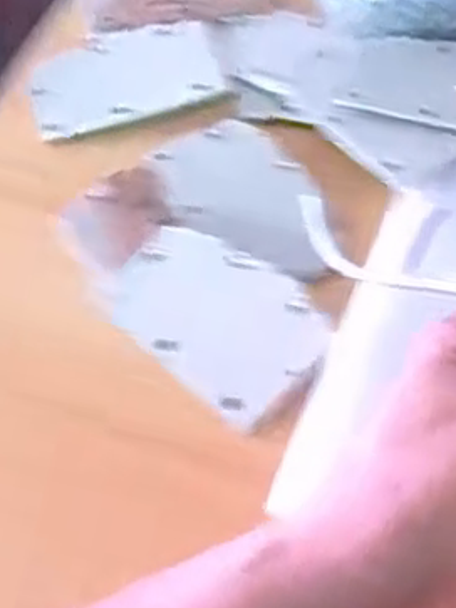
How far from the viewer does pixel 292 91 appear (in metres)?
0.468

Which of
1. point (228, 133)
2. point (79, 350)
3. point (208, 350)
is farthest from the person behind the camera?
point (79, 350)

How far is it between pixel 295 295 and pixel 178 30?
0.548ft

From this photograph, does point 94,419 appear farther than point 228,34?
Yes

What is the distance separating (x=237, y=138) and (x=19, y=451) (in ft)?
0.953

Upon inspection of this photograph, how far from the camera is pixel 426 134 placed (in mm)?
439

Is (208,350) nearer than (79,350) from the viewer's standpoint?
Yes

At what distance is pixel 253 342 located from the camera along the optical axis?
0.396 meters

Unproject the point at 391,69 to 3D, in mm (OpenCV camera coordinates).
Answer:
(70, -100, 463)

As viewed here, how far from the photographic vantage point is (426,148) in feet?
1.426

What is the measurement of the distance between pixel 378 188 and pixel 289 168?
1.52 inches

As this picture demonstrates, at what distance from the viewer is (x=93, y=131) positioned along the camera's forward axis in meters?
0.465

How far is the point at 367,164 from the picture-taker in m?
0.438

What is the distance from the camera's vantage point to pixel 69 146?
477mm

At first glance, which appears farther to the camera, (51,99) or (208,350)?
(51,99)

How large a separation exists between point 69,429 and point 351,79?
0.303 m

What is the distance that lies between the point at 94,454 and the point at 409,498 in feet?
1.391

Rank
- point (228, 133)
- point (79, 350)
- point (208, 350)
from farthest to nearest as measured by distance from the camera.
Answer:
point (79, 350) > point (228, 133) > point (208, 350)

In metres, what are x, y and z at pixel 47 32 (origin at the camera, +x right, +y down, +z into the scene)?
(-0.084, -0.127, 0.519)

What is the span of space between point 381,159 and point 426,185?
0.023 meters

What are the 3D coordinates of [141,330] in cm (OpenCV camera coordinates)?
(-3.2, 1.0, 40.3)

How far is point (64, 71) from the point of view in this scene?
1.613 feet

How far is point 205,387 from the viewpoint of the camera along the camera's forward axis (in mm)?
389
